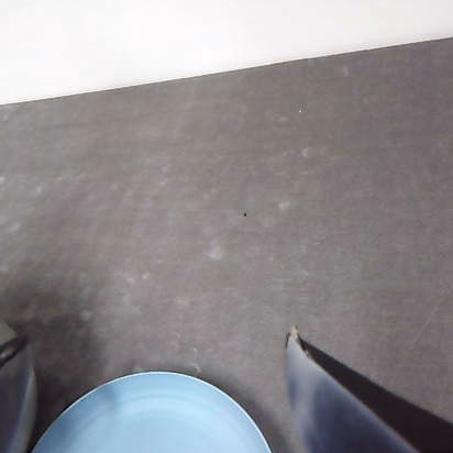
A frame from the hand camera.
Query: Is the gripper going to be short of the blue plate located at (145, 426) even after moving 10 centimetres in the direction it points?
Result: Yes
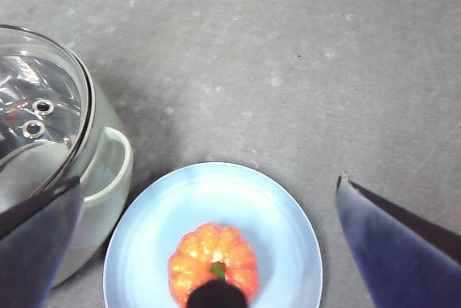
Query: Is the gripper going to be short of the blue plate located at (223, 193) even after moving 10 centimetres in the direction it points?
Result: Yes
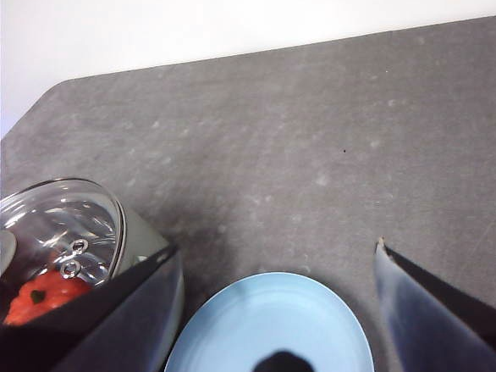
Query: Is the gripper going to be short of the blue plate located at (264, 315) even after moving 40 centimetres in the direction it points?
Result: No
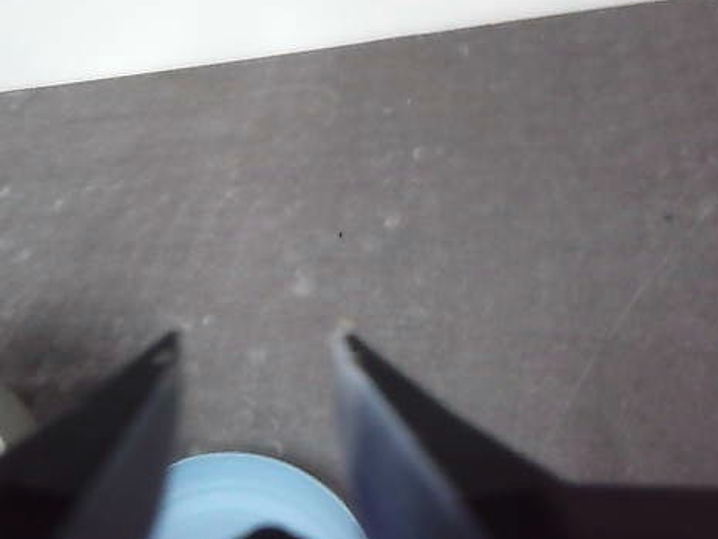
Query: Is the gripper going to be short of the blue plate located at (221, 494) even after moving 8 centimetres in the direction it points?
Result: Yes
